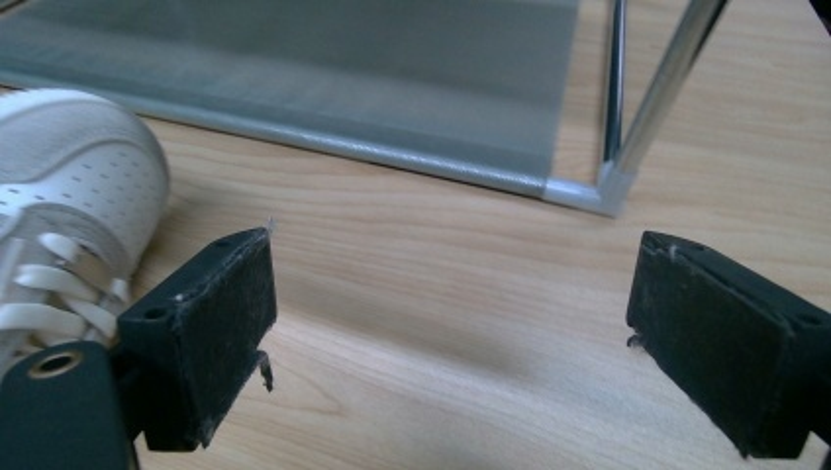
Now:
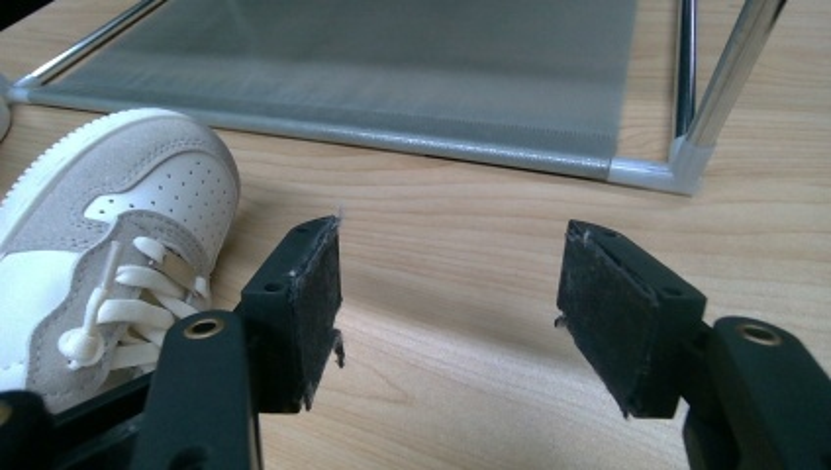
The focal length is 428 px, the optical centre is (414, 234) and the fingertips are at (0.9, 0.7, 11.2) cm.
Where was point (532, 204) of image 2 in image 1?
[471, 217]
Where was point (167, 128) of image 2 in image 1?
[87, 113]
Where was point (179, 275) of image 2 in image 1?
[93, 276]
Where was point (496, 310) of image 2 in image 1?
[434, 321]
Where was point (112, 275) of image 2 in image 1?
[12, 275]
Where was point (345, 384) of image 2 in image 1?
[277, 395]
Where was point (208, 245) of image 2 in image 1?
[130, 244]
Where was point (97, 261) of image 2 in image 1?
out of view
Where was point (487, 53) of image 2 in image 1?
[433, 66]
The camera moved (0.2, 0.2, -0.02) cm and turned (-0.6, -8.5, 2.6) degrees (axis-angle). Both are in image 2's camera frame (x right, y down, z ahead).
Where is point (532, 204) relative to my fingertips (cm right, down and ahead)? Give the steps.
Same point in image 1: (471, 217)
Lens distortion: small
Without the rotation = (471, 217) rotated by (0.6, 8.5, -2.6) degrees = (536, 208)
Parallax in x = 536 - 532 = 4 px, too small to triangulate
Estimated depth ≈ 19.2 cm
Right of the camera = (x - centre x) * depth / focal length = (532 - 414) * 19.2 / 428 = 5.3 cm
Down from the camera = (y - centre y) * depth / focal length = (204 - 234) * 19.2 / 428 = -1.3 cm
Offset = (right, down, depth) - fingertips = (5.3, -1.3, 19.2) - (0.9, 0.7, 11.2) = (4.4, -2.0, 8.0) cm
Between the fingers? no
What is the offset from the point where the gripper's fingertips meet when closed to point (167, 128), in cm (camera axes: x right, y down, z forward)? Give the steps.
Same point in image 1: (87, 113)
Lens distortion: small
Without the rotation = (87, 113) rotated by (0.6, 8.5, -2.6) degrees = (173, 132)
Parallax in x = 173 - 167 = 6 px, too small to triangulate
Estimated depth ≈ 15.8 cm
Right of the camera = (x - centre x) * depth / focal length = (167 - 414) * 15.8 / 428 = -9.1 cm
Down from the camera = (y - centre y) * depth / focal length = (128 - 234) * 15.8 / 428 = -3.9 cm
Offset = (right, down, depth) - fingertips = (-9.1, -3.9, 15.8) - (0.9, 0.7, 11.2) = (-10.0, -4.6, 4.6) cm
Between the fingers? no
